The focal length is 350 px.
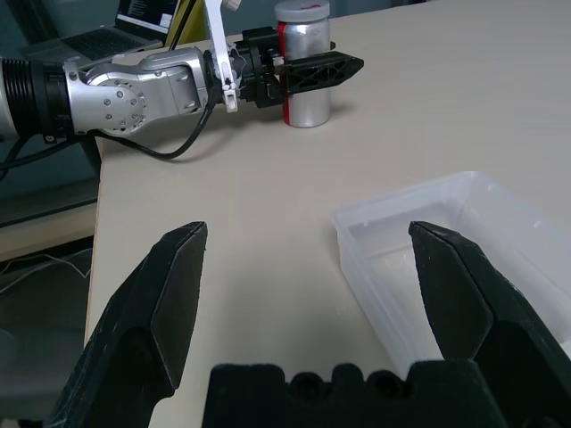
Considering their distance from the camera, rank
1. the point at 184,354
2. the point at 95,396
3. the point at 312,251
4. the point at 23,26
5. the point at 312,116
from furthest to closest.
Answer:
the point at 23,26 > the point at 312,116 > the point at 312,251 > the point at 184,354 > the point at 95,396

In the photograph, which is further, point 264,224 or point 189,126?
point 189,126

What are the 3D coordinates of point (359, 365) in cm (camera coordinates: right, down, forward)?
(4.2, 8.1, 18.7)

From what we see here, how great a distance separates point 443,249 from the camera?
0.102 metres

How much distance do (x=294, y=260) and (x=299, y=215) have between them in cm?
5.1

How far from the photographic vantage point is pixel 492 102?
41.3cm

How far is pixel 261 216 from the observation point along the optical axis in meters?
0.292

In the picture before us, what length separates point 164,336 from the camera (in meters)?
0.082

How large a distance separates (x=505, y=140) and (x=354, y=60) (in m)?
0.169

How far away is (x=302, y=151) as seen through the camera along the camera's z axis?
36.9 centimetres

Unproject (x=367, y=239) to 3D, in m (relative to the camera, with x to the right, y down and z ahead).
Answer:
(0.059, 0.018, 0.241)

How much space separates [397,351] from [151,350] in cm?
14.2

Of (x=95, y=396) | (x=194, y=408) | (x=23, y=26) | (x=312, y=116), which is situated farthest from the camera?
(x=23, y=26)

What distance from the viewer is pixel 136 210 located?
31.4cm

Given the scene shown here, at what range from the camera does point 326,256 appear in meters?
0.251

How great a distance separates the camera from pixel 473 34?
0.616 m

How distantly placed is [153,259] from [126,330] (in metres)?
0.024

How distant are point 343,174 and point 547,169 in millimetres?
175

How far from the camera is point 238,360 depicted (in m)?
0.195

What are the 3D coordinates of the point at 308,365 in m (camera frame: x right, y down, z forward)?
(0.015, 0.082, 0.190)

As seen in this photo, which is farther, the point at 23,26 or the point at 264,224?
the point at 23,26

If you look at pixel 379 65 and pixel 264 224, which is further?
pixel 379 65

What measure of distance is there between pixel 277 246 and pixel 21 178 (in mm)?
1309
